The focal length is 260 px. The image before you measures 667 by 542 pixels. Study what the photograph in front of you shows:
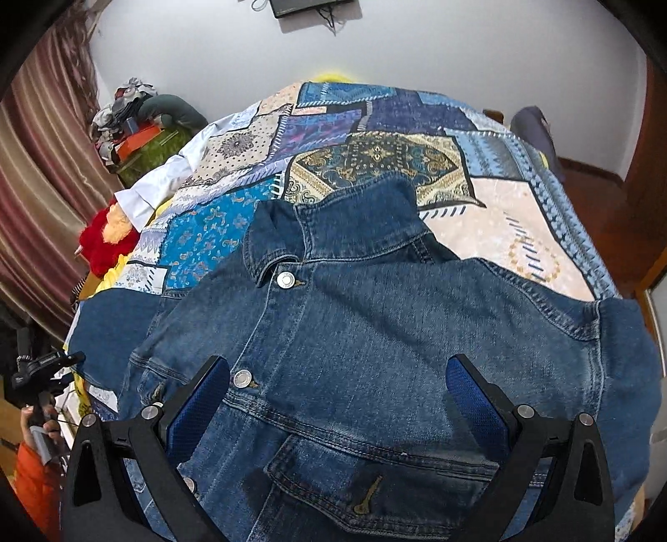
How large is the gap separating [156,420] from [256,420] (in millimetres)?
109

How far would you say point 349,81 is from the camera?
1.070 m

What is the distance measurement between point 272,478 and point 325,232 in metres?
0.212

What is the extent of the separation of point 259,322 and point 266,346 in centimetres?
2.9

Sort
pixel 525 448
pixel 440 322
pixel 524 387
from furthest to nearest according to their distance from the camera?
pixel 440 322 > pixel 524 387 > pixel 525 448

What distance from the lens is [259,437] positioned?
0.144 metres

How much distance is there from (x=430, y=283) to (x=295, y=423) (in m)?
0.137

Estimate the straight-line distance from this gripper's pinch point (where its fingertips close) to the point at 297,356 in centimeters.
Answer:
6.7

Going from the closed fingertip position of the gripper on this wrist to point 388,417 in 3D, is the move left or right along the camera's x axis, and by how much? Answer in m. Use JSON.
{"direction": "right", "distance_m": 0.031}

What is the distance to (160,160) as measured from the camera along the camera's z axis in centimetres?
116.4

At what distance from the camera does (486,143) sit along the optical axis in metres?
0.313

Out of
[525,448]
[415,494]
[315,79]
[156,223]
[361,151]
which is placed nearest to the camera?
[525,448]

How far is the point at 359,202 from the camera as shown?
23.5cm

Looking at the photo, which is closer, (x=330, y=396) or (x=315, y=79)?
(x=330, y=396)

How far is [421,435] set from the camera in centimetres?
12.7

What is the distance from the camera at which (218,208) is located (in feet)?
1.216

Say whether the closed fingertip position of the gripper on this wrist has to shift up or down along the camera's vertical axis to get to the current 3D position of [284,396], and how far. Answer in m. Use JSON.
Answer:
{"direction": "down", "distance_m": 0.045}

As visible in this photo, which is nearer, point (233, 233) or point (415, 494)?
point (415, 494)

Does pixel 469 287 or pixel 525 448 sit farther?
pixel 469 287

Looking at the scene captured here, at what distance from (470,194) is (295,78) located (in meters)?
1.364

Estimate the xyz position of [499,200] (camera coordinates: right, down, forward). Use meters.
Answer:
(0.199, -0.099, 0.256)

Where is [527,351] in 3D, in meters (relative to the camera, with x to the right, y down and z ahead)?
(0.126, 0.047, 0.131)

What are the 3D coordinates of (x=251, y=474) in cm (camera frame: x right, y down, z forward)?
(-5.5, 12.4, 12.3)

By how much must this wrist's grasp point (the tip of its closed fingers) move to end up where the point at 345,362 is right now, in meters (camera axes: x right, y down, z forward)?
(0.005, 0.021, 0.045)

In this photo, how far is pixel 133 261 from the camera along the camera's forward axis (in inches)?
14.57

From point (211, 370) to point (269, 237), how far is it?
7.41 inches

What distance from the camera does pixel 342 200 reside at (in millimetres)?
246
